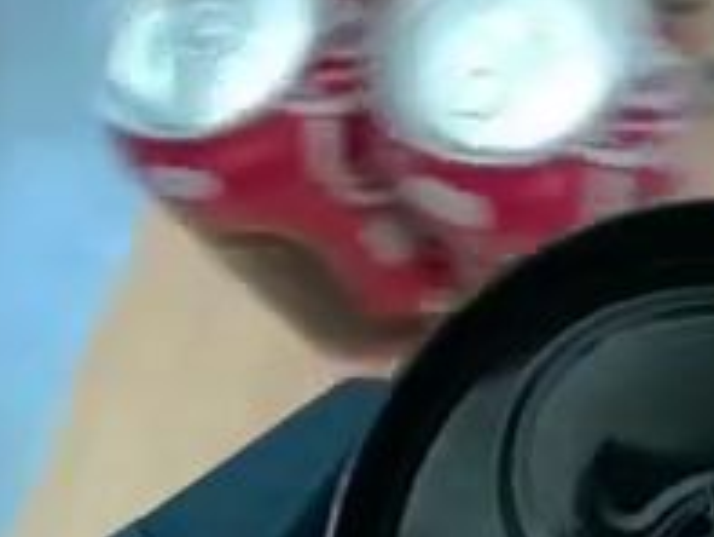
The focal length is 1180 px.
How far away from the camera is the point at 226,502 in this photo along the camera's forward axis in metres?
0.081

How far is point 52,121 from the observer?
5.987ft

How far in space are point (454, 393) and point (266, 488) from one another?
1.4 centimetres

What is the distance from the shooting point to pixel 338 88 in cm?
24.7

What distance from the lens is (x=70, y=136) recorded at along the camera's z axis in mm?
1800

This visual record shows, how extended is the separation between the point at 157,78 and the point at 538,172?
0.281ft

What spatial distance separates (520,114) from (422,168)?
2.2cm

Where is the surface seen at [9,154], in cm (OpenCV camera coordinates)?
(-50.2, -17.1, 182.4)

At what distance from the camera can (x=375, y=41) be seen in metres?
0.239

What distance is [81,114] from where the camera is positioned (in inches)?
71.24

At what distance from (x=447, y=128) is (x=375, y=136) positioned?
2.3 centimetres

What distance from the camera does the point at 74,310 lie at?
5.457ft

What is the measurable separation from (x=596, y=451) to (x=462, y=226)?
0.517ft

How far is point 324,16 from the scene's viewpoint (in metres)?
0.247

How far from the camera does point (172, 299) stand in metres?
0.379

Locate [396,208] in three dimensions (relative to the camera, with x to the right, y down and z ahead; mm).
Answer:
(10, -13, 260)

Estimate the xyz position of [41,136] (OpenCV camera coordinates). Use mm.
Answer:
(-454, -197, 1818)
